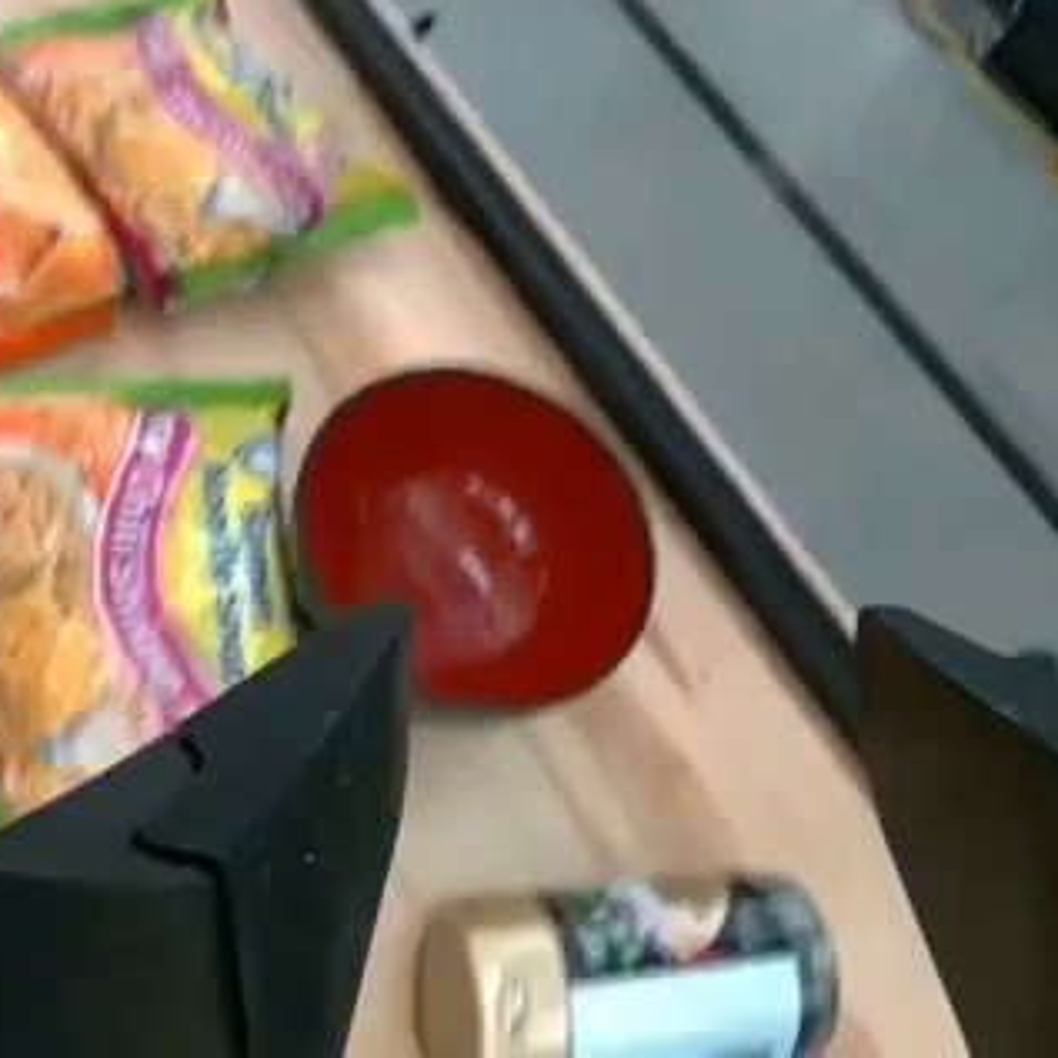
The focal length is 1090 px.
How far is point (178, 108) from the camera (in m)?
0.391
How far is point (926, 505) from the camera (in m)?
1.811
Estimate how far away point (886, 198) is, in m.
2.204
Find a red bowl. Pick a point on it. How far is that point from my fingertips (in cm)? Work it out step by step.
Where the fingertips would meet: at (642, 649), depth ≈ 10.9 cm
Red bowl: at (465, 505), depth ≈ 36.3 cm
Forward = object depth − fingertip depth = 36.3 − 10.9 = 25.4 cm
Right of the fingertips ≈ -3.4 cm
Down from the fingertips ≈ -0.5 cm
Distance = √(forward² + right² + down²) = √(25.4² + (-3.4)² + (-0.5)²) = 25.6 cm
